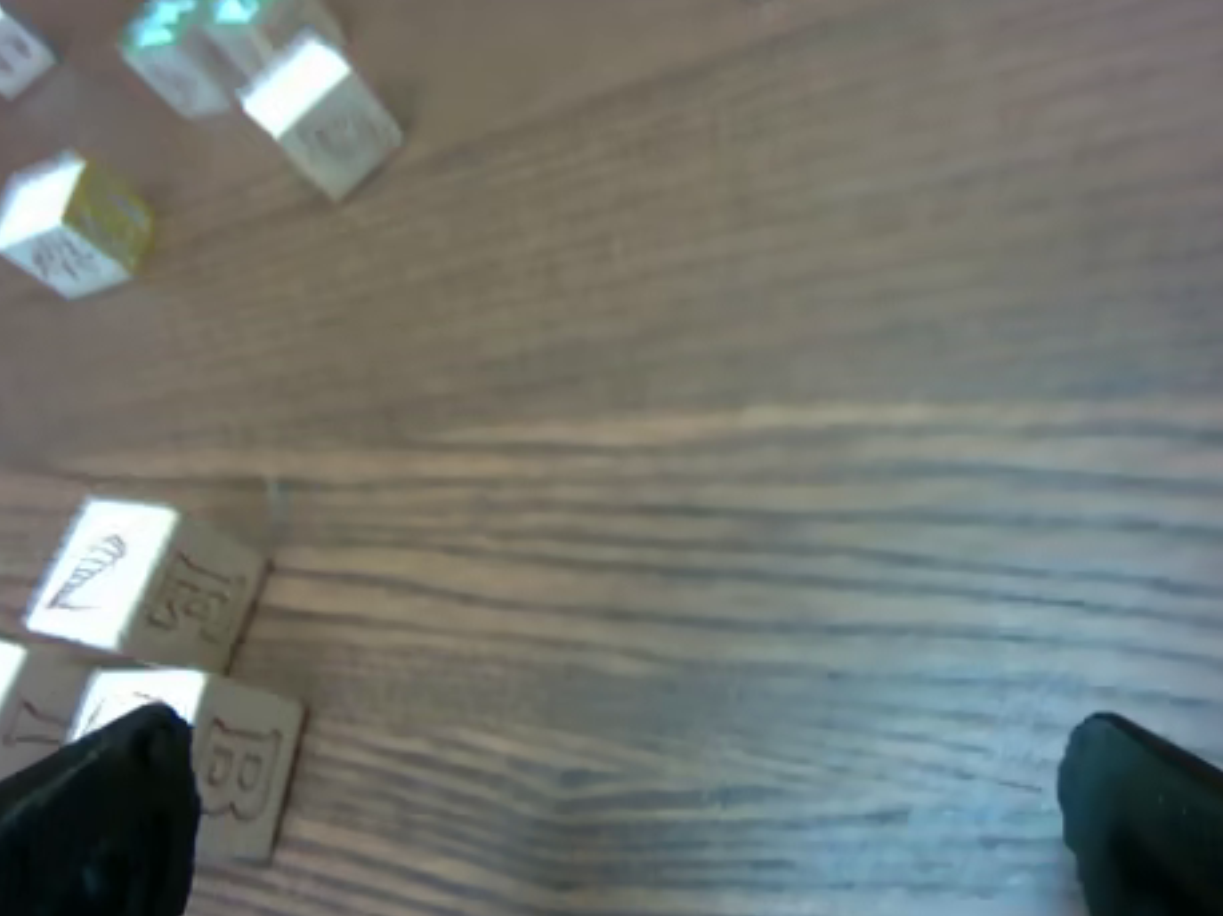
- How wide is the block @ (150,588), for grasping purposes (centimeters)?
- roughly 4.2 centimeters
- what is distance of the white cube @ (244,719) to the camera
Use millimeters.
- Somewhere near 168 millimeters.
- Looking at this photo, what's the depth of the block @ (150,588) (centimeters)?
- The block @ (150,588) sits about 18.1 centimeters away.
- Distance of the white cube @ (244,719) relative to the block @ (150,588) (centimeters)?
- approx 3.7 centimeters
